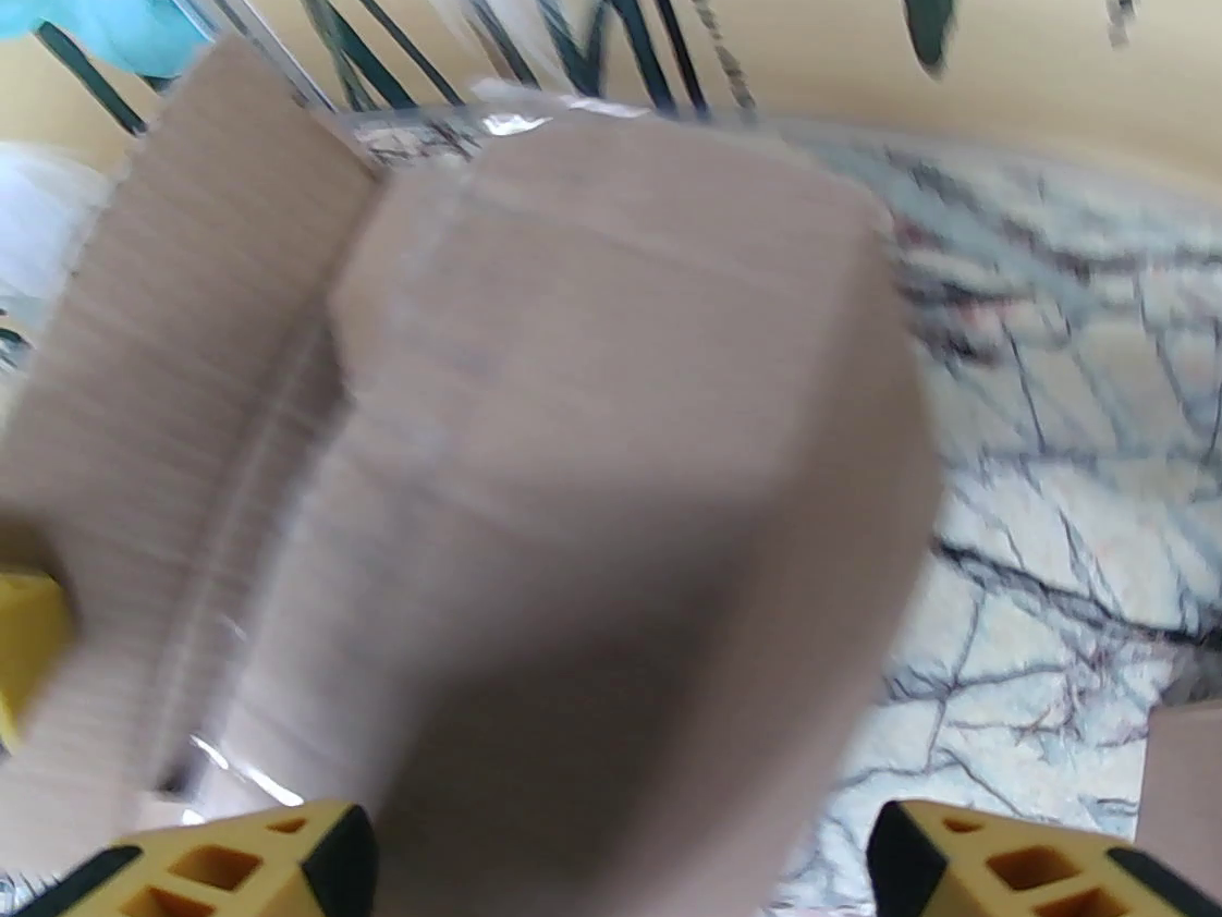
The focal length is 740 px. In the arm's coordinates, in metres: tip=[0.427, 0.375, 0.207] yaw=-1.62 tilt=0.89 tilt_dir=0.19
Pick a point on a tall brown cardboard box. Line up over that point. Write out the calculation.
Tall brown cardboard box: at (563, 589)
Where the gripper would land: (652, 783)
Error right in the image ≈ -0.010 m
Error up in the image ≈ 0.028 m
Image right, in the arm's axes = (cos(yaw), sin(yaw)) = (cos(-1.62), sin(-1.62)) = (-0.049, -0.999)
Image up, in the arm's axes = (-sin(yaw), cos(yaw)) = (0.999, -0.049)
Move = error right × image right + error up × image up = -0.010 × (-0.049, -0.999) + 0.028 × (0.999, -0.049) = (0.028, 0.009) m
Target = tip + move = (0.427, 0.375) + (0.028, 0.009) = (0.455, 0.384) m
Distance to move = √(0.028² + 0.009²) = 0.029 m
Lined up before moving (within 0.02 m)? 0.029 ≥ 0.02, so no
